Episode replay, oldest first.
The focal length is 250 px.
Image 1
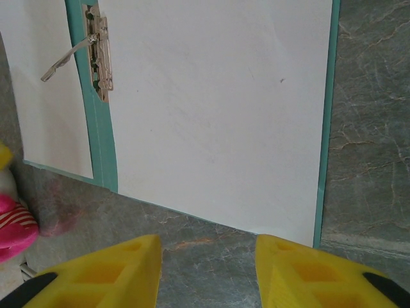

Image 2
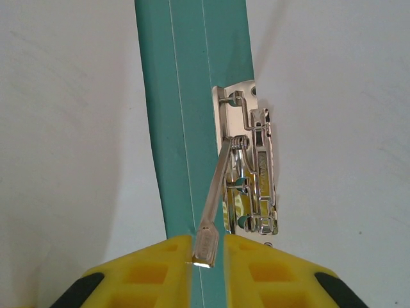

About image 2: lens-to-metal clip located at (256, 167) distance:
14 centimeters
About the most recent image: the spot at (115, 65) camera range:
16 centimeters
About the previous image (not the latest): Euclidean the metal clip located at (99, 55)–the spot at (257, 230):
23 centimeters
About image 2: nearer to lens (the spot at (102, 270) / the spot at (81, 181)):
The spot at (102, 270)
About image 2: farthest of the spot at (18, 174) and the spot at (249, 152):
The spot at (18, 174)
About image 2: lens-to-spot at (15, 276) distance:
20 centimeters
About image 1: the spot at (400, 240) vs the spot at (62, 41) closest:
The spot at (400, 240)
